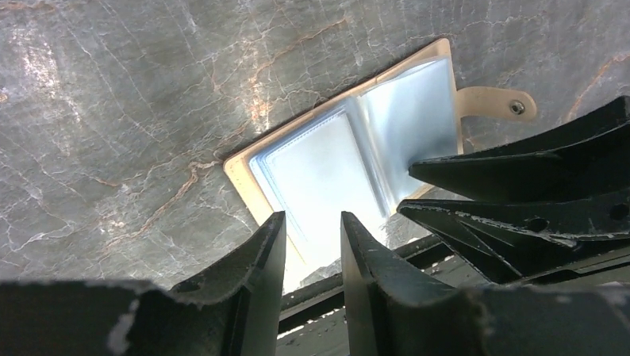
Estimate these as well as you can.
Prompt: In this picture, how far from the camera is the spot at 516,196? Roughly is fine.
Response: 0.22 m

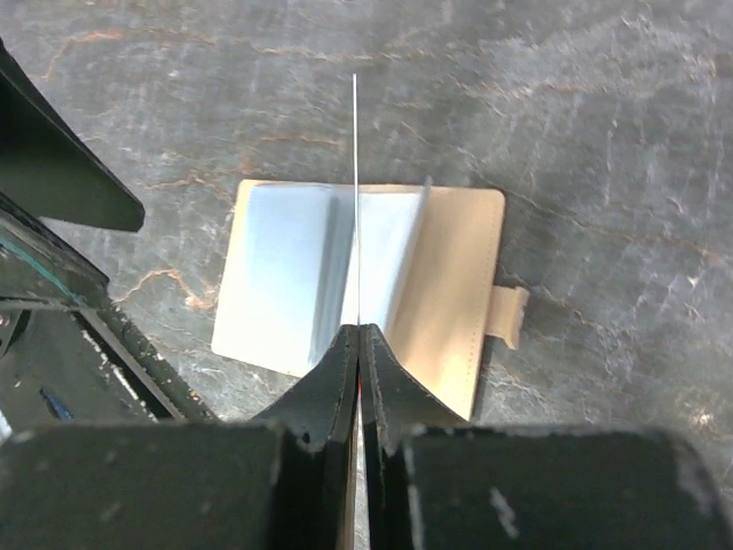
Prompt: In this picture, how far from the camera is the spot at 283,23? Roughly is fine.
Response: 0.30 m

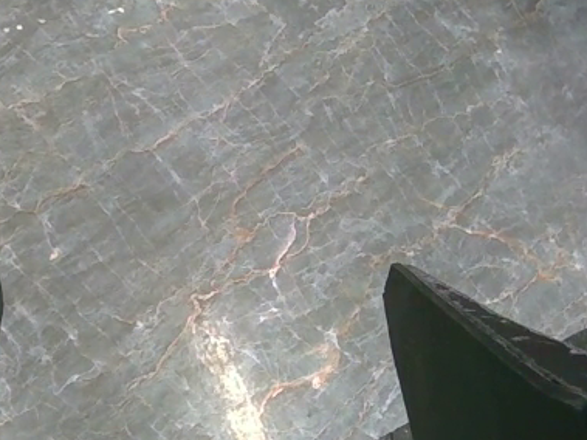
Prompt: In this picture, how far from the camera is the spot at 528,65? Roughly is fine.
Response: 0.50 m

